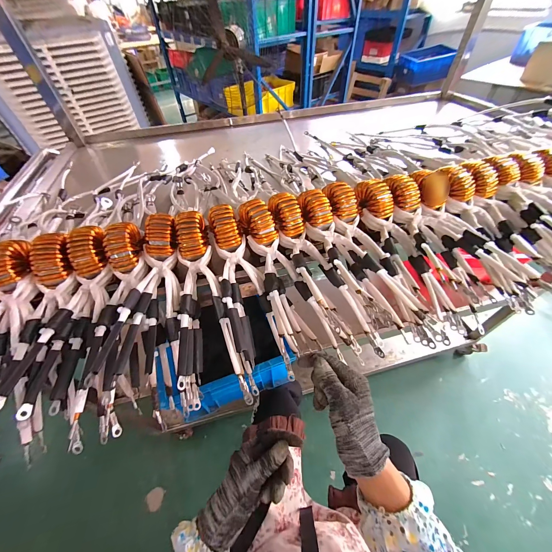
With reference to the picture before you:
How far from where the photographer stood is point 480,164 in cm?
43.7

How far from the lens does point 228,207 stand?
387 mm

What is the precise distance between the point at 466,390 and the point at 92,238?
4.916 ft

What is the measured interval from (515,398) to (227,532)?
1406mm

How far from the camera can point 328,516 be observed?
1.555 ft

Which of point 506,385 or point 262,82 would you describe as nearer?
point 506,385

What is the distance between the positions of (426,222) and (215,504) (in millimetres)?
520

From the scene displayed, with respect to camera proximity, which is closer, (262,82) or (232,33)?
(232,33)

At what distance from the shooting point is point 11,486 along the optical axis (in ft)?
3.10

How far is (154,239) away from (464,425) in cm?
137.1

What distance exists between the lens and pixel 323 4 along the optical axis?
74.01 inches

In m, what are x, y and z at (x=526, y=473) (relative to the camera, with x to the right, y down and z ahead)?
(0.951, 0.748, 0.921)

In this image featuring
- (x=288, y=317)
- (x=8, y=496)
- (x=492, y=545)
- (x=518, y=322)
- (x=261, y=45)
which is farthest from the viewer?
(x=261, y=45)

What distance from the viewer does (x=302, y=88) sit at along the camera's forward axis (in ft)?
7.28

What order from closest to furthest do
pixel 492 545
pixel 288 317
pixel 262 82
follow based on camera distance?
pixel 288 317 < pixel 492 545 < pixel 262 82

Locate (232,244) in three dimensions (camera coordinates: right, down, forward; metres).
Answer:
(-0.070, -0.050, 0.386)

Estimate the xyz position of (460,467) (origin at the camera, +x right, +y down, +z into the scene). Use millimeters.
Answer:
(724, 750, 951)

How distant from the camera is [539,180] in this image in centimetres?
44.7

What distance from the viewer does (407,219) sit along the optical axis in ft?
1.37

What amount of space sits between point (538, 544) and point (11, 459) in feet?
6.41

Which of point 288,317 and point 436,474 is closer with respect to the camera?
point 288,317

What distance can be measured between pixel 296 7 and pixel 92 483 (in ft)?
10.46

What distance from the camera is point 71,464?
1005 millimetres
